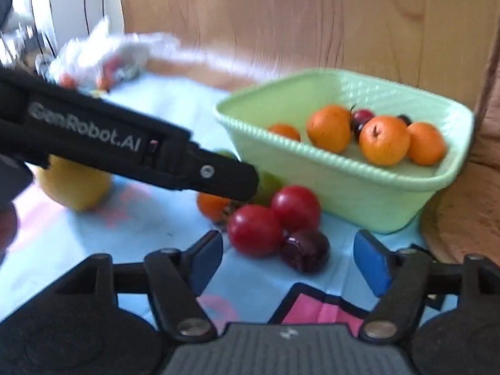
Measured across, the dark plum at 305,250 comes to 2.6 centimeters.
